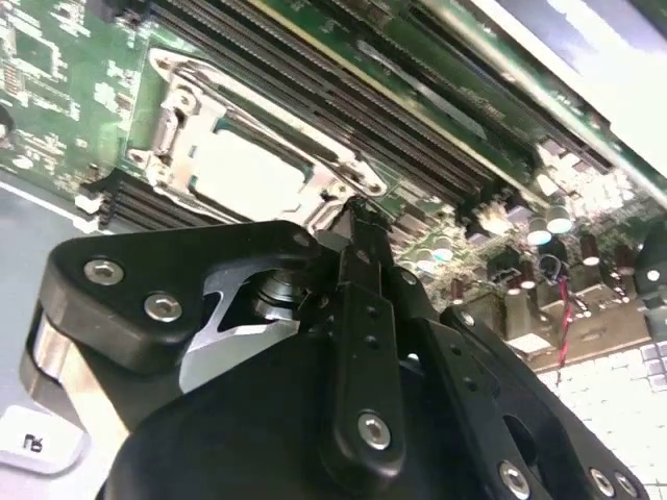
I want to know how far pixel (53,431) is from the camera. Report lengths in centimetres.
around 17.9 centimeters
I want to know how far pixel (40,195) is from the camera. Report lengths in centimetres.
around 22.0 centimeters
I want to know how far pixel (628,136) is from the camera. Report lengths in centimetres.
around 6.4 centimeters
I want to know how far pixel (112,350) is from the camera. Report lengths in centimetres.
around 6.8 centimeters
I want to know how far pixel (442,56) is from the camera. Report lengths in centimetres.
around 12.8 centimeters
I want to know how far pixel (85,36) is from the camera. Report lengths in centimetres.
around 14.7 centimeters
